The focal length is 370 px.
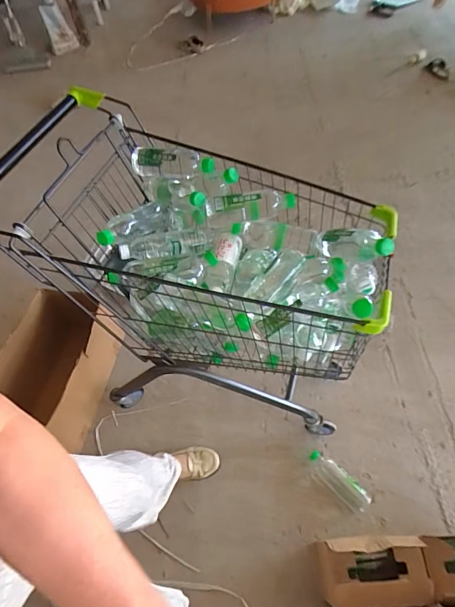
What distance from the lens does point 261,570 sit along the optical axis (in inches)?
40.79

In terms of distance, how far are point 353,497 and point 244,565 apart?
369 mm

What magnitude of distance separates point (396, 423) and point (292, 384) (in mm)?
454

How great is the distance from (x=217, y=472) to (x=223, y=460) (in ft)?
0.133

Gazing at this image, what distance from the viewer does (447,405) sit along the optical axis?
125.2 centimetres

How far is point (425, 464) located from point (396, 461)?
9.1cm

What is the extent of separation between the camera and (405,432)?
119.9cm

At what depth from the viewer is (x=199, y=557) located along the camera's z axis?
42.33 inches

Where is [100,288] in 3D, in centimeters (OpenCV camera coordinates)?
(-24.7, -3.0, 71.7)

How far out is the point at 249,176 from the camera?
2.672 ft

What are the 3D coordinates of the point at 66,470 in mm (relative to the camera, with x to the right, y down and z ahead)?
(-129, 134, 295)

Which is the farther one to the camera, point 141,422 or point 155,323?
point 141,422

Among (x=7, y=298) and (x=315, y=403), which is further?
(x=7, y=298)

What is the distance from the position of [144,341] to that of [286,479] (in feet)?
2.179

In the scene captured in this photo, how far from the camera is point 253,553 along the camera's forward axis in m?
1.063

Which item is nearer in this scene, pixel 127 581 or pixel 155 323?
pixel 127 581

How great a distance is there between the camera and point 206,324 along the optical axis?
0.753m

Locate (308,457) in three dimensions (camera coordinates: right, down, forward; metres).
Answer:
(0.259, 0.491, 1.174)

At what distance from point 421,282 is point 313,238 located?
3.012ft

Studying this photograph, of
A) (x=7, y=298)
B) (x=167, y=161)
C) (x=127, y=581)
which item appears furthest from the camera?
(x=7, y=298)

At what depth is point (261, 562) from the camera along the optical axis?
1047 mm

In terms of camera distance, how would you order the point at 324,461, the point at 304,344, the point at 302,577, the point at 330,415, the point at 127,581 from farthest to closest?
1. the point at 330,415
2. the point at 324,461
3. the point at 302,577
4. the point at 304,344
5. the point at 127,581

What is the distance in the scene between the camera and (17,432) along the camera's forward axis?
0.289 meters
